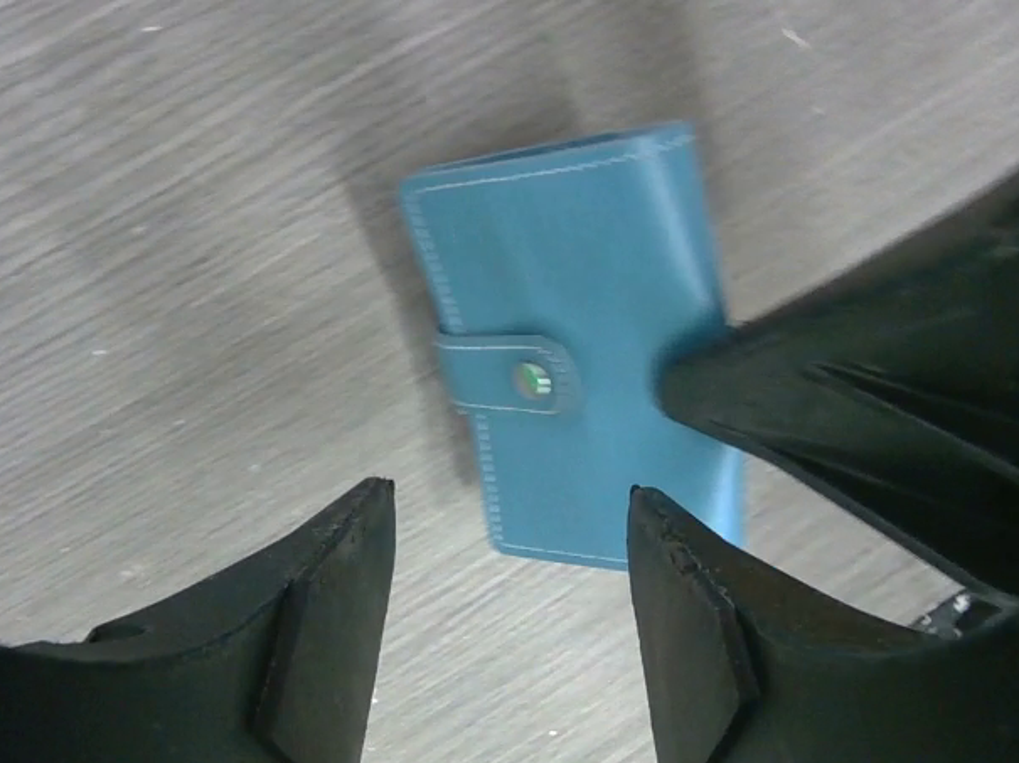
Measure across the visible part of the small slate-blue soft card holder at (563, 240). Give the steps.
Actual span ≈ 9.7 cm
Opposite edges: (543, 146), (624, 551)
Span in the image = sqrt((624 - 543)^2 + (551 - 146)^2) = 413 px
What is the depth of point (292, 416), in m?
0.202
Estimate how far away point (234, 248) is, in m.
0.184
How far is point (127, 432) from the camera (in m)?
0.190
